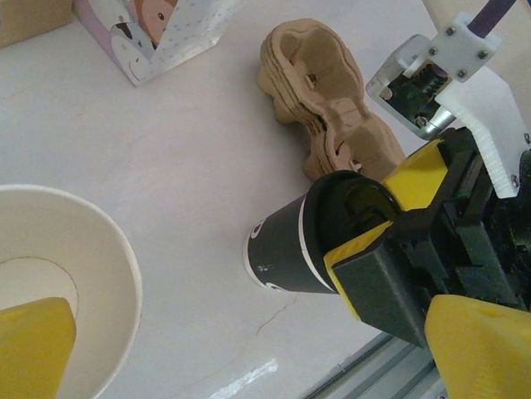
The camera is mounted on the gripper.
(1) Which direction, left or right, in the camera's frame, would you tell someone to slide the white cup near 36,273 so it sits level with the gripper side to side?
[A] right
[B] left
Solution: A
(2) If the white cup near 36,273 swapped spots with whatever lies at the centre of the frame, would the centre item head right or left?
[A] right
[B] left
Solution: B
